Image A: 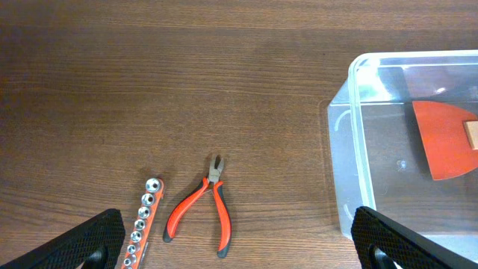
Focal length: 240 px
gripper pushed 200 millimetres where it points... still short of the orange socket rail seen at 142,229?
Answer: No
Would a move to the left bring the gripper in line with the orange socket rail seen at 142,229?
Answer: Yes
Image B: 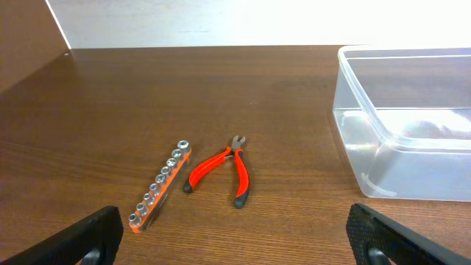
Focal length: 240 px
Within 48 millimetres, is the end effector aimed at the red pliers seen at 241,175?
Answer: No
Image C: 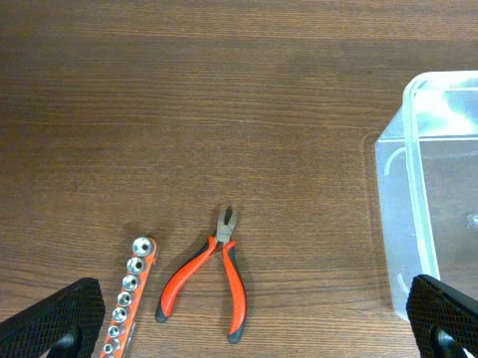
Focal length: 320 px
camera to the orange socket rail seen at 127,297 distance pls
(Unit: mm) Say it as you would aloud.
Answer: Two hundred sixty-six millimetres
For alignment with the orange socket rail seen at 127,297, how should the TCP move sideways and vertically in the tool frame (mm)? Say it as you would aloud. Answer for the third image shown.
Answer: One hundred seven millimetres to the left; one hundred thirty-three millimetres down
